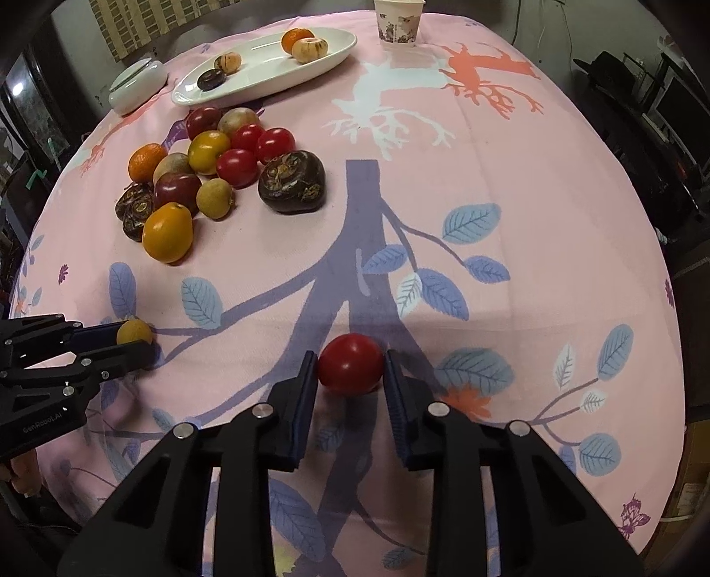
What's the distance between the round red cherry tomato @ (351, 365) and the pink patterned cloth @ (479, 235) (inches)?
4.4

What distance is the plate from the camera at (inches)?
10.5

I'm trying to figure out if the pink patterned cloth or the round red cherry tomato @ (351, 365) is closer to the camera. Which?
round red cherry tomato

